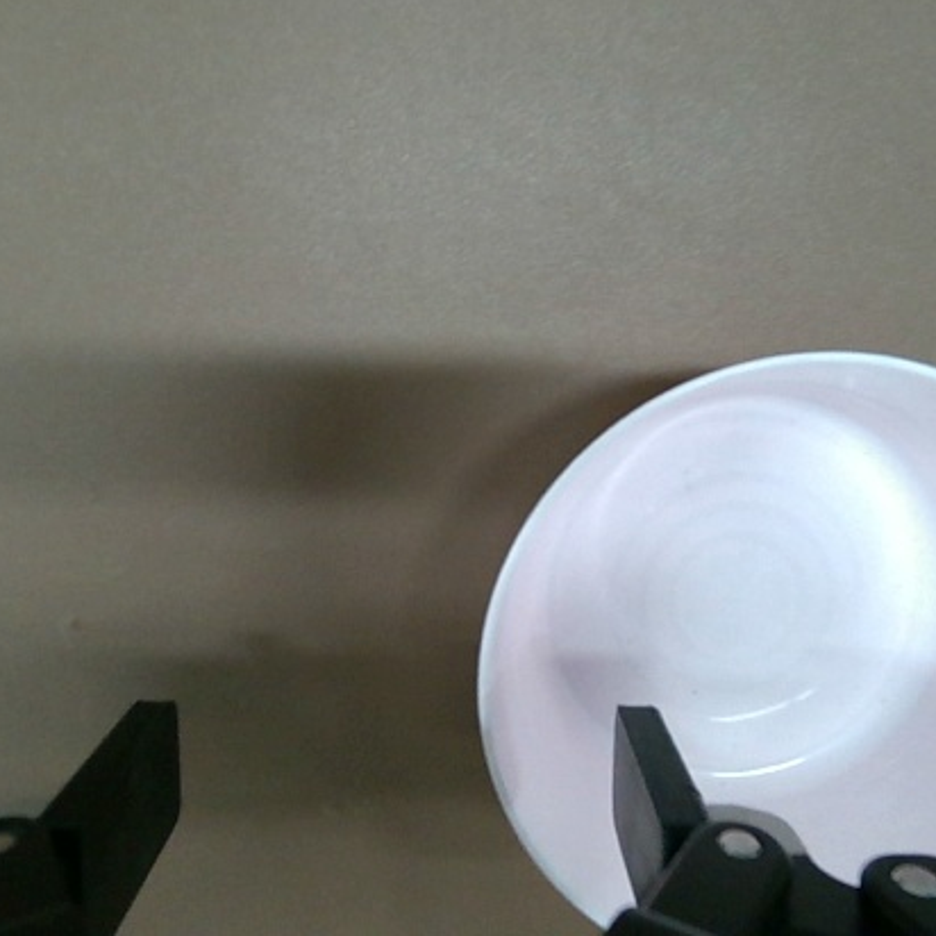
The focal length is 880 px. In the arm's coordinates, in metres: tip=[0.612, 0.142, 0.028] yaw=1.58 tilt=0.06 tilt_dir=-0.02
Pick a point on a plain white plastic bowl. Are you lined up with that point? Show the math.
Plain white plastic bowl: at (837, 560)
Spot straight below the gripper: (407, 649)
Offset right in the image: about 0.097 m
Offset up in the image: about 0.019 m
Image right, in the arm's axes = (cos(yaw), sin(yaw)) = (cos(1.58), sin(1.58)) = (-0.009, 1.000)
Image up, in the arm's axes = (-sin(yaw), cos(yaw)) = (-1.000, -0.009)
Move = offset right * image right + offset up * image up = 0.097 * (-0.009, 1.000) + 0.019 * (-1.000, -0.009) = (-0.020, 0.097) m
Goal = tip + move = (0.612, 0.142) + (-0.020, 0.097) = (0.592, 0.239) m
Distance to move = sqrt((-0.020)^2 + 0.097^2) = 0.099 m
Lined up (within 0.02 m)? 0.099 >= 0.02, so no
